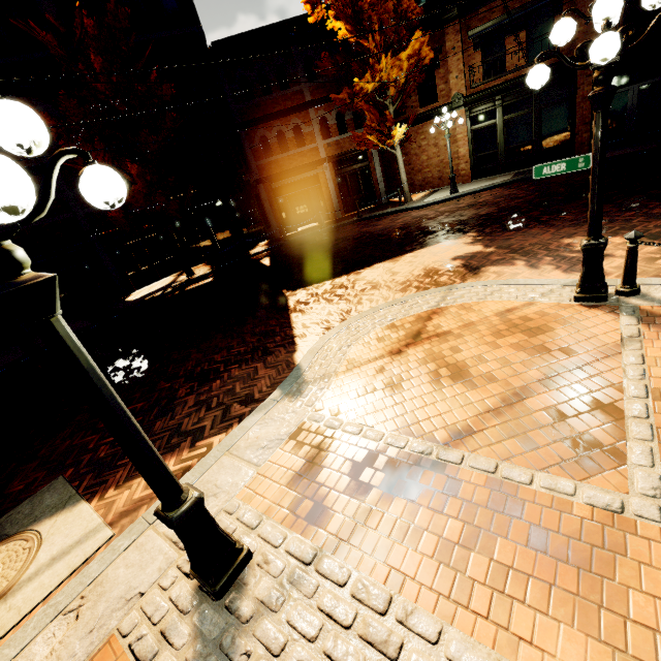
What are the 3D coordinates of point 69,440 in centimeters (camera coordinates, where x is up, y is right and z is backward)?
(-191, -454, -575)

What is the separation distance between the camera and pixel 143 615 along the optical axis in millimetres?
2656

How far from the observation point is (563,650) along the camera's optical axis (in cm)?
186

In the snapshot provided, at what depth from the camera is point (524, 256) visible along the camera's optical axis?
7273mm

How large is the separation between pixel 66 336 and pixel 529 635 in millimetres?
3192

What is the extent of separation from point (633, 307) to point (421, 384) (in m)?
3.02

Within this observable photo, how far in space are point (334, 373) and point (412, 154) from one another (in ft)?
60.0

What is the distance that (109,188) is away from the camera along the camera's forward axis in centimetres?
193

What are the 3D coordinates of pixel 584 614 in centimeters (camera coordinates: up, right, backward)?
(-169, 151, -197)

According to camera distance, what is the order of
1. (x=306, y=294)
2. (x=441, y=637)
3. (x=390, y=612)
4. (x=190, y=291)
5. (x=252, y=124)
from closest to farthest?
1. (x=441, y=637)
2. (x=390, y=612)
3. (x=306, y=294)
4. (x=190, y=291)
5. (x=252, y=124)

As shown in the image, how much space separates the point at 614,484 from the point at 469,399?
1418 millimetres

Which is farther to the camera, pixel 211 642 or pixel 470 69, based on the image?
pixel 470 69

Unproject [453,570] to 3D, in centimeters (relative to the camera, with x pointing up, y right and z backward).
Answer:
(-171, 88, -235)

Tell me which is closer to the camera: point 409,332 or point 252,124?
point 409,332

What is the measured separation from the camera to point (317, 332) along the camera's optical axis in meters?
6.85

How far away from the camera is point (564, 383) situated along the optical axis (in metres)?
3.58

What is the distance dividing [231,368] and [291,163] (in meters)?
16.4

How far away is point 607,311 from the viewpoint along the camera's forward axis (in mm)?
4496

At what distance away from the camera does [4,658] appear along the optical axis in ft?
8.70

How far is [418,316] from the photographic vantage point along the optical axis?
6129mm

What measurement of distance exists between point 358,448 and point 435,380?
1365 millimetres

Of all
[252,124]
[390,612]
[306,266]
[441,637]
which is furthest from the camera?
[252,124]

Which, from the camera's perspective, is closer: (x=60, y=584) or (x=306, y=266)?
(x=60, y=584)
